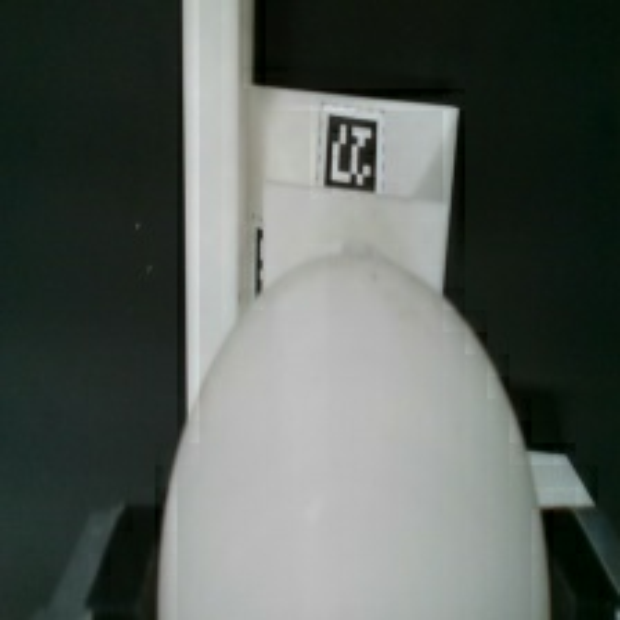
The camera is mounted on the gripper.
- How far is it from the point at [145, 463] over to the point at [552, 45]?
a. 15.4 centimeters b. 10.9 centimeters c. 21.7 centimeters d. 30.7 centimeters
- c
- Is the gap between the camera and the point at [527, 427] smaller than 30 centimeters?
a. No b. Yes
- b
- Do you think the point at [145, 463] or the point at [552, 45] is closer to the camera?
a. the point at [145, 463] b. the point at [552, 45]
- b
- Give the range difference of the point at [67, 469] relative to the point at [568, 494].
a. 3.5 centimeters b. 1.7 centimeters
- a
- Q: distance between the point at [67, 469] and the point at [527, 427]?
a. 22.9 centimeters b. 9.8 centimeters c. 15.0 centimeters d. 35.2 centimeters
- a
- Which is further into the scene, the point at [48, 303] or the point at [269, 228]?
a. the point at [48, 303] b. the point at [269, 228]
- a
